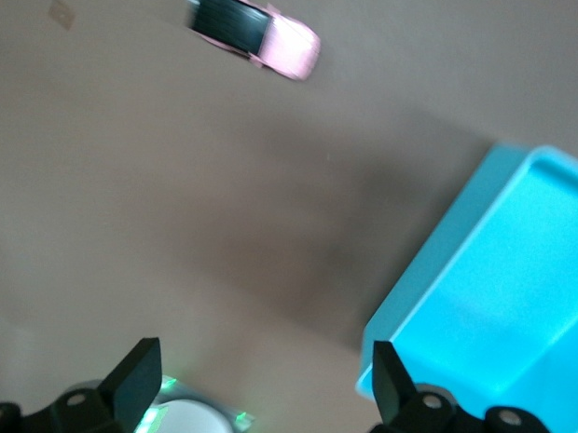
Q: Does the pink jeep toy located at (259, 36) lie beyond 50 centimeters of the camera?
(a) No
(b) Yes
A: (a)
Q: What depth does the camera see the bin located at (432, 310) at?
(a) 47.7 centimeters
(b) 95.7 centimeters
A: (a)
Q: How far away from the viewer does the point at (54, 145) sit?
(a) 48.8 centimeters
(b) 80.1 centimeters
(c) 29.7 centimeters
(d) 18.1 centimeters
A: (a)
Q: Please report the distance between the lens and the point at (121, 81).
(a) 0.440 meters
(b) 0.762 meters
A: (a)
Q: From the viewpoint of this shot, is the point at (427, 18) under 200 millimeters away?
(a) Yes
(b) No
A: (b)
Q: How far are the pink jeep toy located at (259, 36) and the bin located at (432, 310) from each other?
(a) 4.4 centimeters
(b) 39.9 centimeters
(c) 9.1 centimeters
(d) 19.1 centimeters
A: (b)
